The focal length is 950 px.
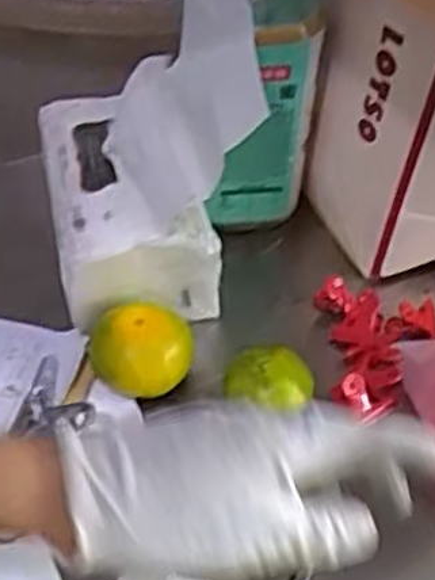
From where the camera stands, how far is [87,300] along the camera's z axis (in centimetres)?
60.3

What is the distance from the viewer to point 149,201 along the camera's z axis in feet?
1.864

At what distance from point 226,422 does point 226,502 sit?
0.029m

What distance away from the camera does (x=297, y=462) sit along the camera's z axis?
0.344m

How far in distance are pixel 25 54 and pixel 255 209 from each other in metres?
0.448

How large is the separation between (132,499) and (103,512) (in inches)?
0.42

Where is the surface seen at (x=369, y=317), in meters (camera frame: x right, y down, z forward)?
(0.102, 0.019, 0.638)

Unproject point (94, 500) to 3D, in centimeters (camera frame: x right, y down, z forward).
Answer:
(-4.2, 7.1, 31.6)

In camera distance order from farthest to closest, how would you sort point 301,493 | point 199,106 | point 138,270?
1. point 138,270
2. point 199,106
3. point 301,493

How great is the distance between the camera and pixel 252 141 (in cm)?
63.0

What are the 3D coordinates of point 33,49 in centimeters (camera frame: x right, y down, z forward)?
(-18.6, -24.2, 99.7)

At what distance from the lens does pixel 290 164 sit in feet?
2.153

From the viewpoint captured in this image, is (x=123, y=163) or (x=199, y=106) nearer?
(x=199, y=106)

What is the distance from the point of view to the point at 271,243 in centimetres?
70.8

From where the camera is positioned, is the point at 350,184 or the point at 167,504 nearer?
the point at 167,504

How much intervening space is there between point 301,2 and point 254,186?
0.399 ft

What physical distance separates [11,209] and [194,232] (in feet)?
0.778

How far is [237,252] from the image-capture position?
27.78 inches

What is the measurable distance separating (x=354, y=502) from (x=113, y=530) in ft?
0.320

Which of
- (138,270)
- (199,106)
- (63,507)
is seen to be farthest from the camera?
(138,270)

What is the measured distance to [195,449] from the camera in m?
0.330

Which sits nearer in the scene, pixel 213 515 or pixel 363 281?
pixel 213 515

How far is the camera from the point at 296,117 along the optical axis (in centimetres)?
62.7
